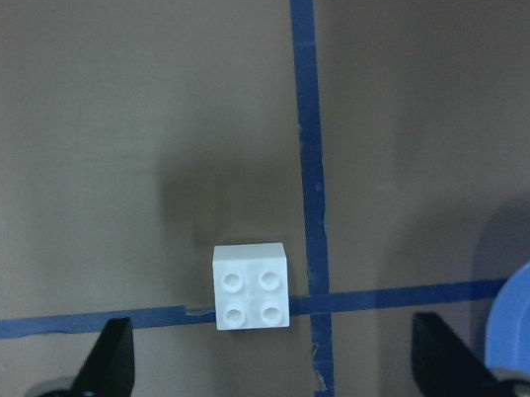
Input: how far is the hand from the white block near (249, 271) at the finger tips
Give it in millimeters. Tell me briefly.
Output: The white block near (249, 271) sits 39 mm from the gripper's fingertips.
